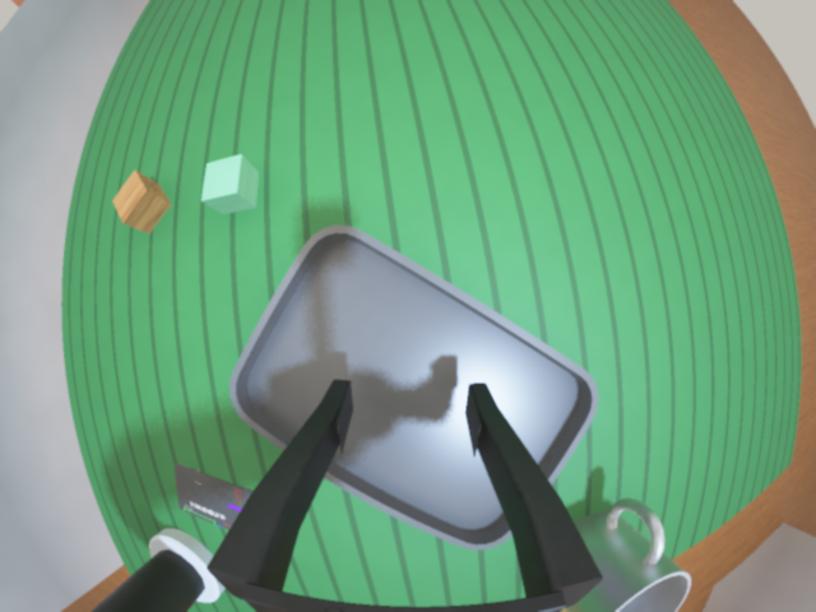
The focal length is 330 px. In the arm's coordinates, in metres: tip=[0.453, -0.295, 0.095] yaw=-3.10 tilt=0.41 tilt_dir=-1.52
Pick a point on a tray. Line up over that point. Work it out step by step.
Tray: pixel (406, 383)
Where the gripper would land: (409, 384)
Error right in the image ≈ -0.002 m
Error up in the image ≈ 0.001 m
Image right, in the arm's axes = (cos(yaw), sin(yaw)) = (cos(-3.10), sin(-3.10)) = (-0.999, -0.042)
Image up, in the arm's axes = (-sin(yaw), cos(yaw)) = (0.042, -0.999)
Move = error right × image right + error up × image up = -0.002 × (-0.999, -0.042) + 0.001 × (0.042, -0.999) = (0.002, -0.001) m
Target = tip + move = (0.453, -0.295) + (0.002, -0.001) = (0.455, -0.296) m
Distance to move = √(0.002² + (-0.001)²) = 0.002 m
Already lined up (within 0.02 m)? 0.002 < 0.02, so yes
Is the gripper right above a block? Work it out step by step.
Block: pixel (231, 185)
Where the gripper would land: (409, 384)
Error right in the image ≈ -0.131 m
Error up in the image ≈ 0.137 m
Image right, in the arm's axes = (cos(yaw), sin(yaw)) = (cos(-3.10), sin(-3.10)) = (-0.999, -0.042)
Image up, in the arm's axes = (-sin(yaw), cos(yaw)) = (0.042, -0.999)
Move = error right × image right + error up × image up = -0.131 × (-0.999, -0.042) + 0.137 × (0.042, -0.999) = (0.137, -0.131) m
Target = tip + move = (0.453, -0.295) + (0.137, -0.131) = (0.590, -0.426) m
Distance to move = √(0.137² + (-0.131)²) = 0.190 m
Lined up (within 0.02 m)? 0.190 ≥ 0.02, so no
